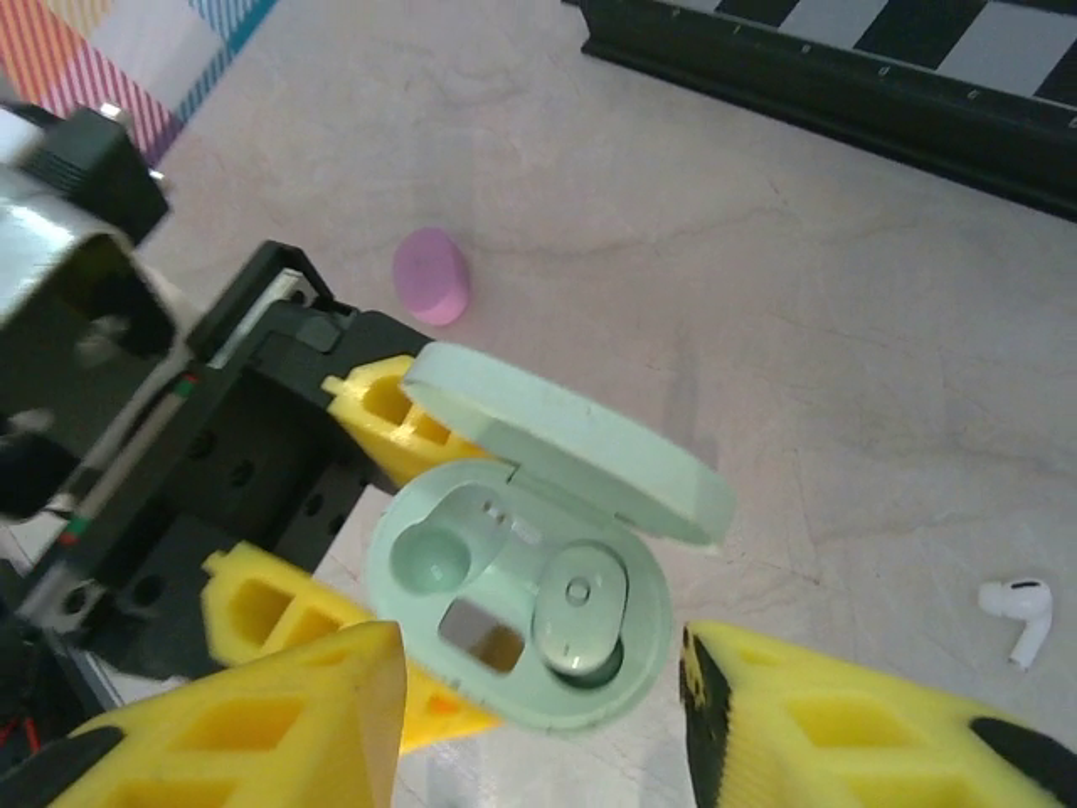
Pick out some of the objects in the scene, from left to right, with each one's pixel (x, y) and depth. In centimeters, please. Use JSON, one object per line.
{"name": "colorful striped cloth", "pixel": [159, 61], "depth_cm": 61.0}
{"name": "pink oval object", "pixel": [431, 278], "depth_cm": 38.4}
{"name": "white wireless earbud", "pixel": [1029, 601], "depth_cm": 23.8}

